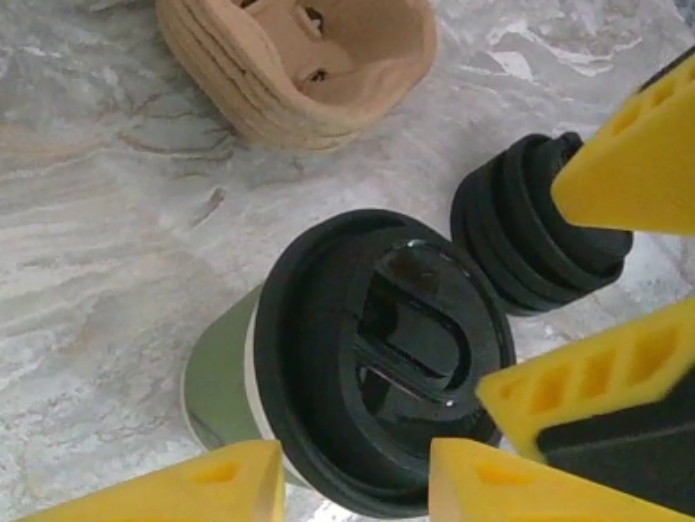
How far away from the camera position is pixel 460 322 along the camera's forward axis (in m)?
0.20

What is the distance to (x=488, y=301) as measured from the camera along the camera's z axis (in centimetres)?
21.5

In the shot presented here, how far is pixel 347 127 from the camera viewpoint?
10.77 inches

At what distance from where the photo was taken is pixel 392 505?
0.19 meters

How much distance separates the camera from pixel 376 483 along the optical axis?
188 mm

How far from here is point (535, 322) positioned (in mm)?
398

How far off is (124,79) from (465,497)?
0.912ft

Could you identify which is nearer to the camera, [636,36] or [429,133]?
[429,133]

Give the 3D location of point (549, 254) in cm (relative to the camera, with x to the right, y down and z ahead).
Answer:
(9.8, -0.3, 34.1)

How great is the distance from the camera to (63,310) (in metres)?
0.27

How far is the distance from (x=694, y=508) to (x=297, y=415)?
0.327 feet

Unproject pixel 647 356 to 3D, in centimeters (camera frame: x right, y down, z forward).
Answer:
(4.9, 1.5, 11.5)

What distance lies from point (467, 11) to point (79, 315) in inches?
11.83

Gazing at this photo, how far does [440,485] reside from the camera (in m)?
0.08

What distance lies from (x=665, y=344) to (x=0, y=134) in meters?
0.26

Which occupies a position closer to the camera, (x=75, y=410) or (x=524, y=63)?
(x=75, y=410)

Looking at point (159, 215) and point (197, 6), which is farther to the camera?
point (159, 215)
